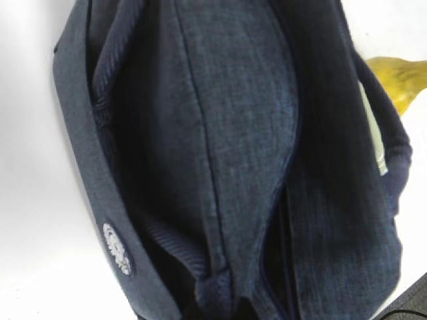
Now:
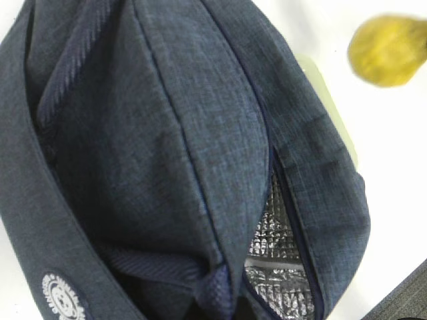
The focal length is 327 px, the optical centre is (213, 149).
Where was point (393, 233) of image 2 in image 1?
[406, 233]
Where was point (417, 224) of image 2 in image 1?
out of view
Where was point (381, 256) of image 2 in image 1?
hidden
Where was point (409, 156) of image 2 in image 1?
[426, 155]
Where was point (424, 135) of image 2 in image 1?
out of view
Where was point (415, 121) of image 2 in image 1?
out of view
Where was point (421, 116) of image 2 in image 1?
out of view
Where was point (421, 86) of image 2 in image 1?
out of view
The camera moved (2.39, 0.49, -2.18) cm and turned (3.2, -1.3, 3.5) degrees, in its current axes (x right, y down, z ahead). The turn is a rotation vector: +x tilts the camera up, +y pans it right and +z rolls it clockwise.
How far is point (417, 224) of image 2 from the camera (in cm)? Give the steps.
In image 1: out of view, so can't triangulate
Depth ≈ 42.1 cm
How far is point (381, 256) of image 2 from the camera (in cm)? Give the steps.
In image 1: hidden, so can't triangulate
Depth ≈ 39.6 cm
